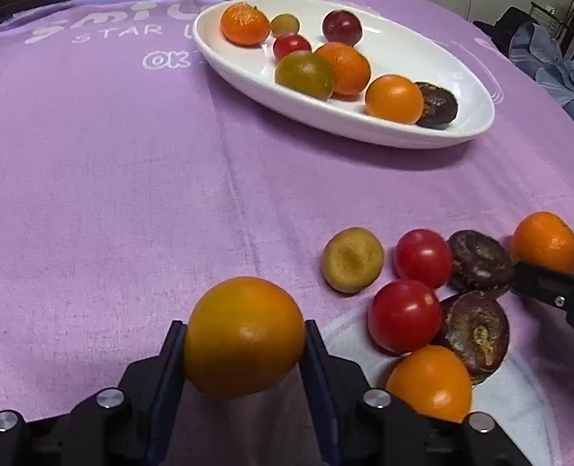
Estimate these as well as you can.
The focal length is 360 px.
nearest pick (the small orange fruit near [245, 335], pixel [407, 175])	small orange fruit near [245, 335]
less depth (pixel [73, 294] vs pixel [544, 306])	pixel [73, 294]
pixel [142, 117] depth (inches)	8.0
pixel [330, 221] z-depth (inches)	7.0
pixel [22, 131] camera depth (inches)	7.0
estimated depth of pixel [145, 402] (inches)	2.9
